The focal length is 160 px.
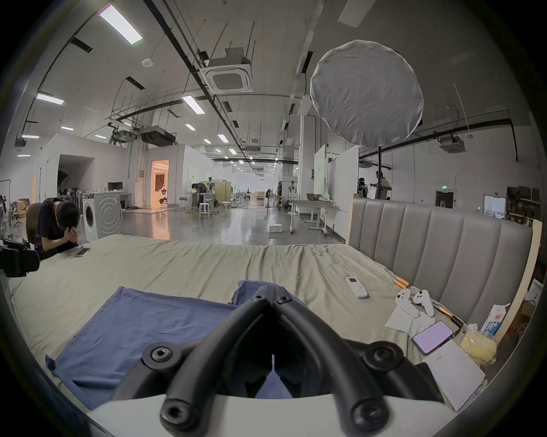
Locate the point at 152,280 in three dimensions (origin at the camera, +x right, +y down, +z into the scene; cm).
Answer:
(-48.0, 24.4, 49.4)

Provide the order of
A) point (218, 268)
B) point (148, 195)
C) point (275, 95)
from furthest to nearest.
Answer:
point (148, 195) > point (275, 95) > point (218, 268)

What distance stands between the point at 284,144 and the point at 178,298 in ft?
25.62

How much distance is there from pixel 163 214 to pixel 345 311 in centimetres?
607.7

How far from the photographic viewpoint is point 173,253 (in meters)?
0.78

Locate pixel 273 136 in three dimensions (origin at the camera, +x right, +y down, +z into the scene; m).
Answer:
(-0.004, -4.144, 7.437)

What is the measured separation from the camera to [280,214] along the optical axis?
584.2 cm

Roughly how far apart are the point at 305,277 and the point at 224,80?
3.81m

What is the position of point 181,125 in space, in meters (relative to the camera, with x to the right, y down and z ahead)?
(-4.408, -4.449, 6.039)

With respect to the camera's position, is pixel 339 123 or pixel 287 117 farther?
pixel 287 117

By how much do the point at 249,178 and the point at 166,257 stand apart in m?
6.91

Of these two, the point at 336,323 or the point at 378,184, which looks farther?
the point at 378,184

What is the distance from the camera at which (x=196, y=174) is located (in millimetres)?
7208

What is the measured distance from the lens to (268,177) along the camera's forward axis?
7.34 meters

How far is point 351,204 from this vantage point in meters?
1.09

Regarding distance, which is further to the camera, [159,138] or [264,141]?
[264,141]

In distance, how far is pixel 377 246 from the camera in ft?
2.55

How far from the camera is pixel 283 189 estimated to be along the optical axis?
7.14 meters

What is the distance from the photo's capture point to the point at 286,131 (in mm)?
6846

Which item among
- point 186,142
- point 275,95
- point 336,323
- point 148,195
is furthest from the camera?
point 186,142

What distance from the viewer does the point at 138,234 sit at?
2687mm

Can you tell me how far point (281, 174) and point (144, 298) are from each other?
23.993 feet

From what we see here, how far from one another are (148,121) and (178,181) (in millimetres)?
3306
